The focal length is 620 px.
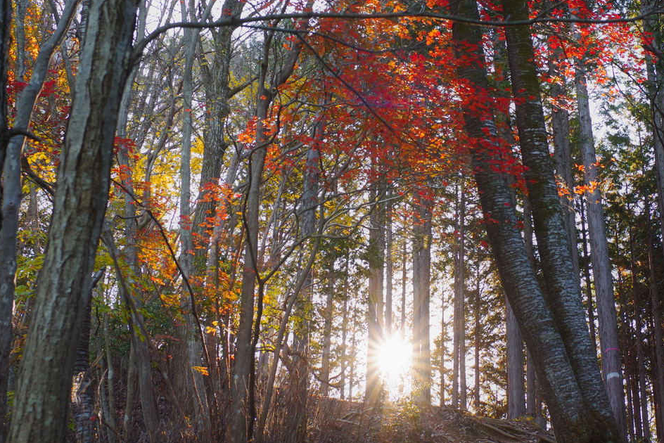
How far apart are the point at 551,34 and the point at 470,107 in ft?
7.54

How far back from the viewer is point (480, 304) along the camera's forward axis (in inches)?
876

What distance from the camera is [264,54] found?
560cm

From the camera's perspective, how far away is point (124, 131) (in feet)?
27.7

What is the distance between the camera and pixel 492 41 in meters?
8.62

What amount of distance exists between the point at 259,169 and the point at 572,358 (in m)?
3.61

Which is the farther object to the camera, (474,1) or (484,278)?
(484,278)

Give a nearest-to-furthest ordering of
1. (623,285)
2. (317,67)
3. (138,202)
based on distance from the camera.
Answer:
(138,202) < (317,67) < (623,285)

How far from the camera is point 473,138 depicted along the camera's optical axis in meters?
6.89

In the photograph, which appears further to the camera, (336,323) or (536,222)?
(336,323)

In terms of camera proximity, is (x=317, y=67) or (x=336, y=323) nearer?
(x=317, y=67)

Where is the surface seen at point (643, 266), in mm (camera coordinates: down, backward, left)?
(1435, -19615, -10063)

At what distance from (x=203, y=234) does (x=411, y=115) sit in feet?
12.4

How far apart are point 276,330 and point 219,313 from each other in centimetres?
461

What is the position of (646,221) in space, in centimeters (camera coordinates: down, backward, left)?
(1, -1804, -941)

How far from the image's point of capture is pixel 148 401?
6.40 meters

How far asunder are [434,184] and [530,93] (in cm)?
269

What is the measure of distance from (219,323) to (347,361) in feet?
18.2

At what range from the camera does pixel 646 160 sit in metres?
16.9

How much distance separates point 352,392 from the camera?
1703 centimetres

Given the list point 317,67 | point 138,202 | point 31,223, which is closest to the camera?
point 138,202

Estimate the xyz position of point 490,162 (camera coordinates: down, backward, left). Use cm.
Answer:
(-66, -679, -177)

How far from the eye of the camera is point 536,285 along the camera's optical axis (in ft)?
21.1
